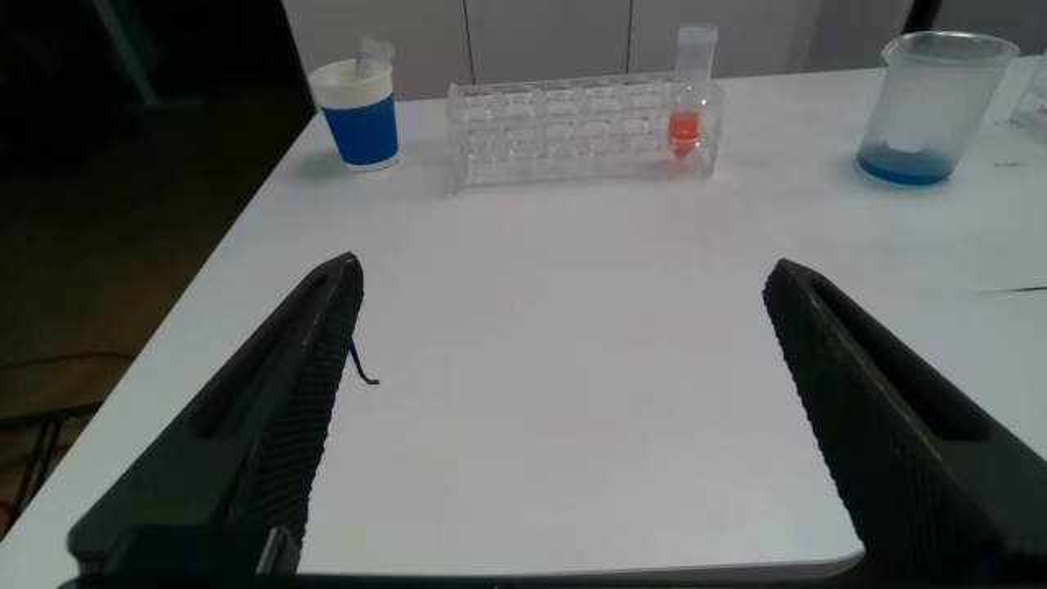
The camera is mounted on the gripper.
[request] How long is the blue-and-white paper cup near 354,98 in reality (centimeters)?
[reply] 11.0 cm
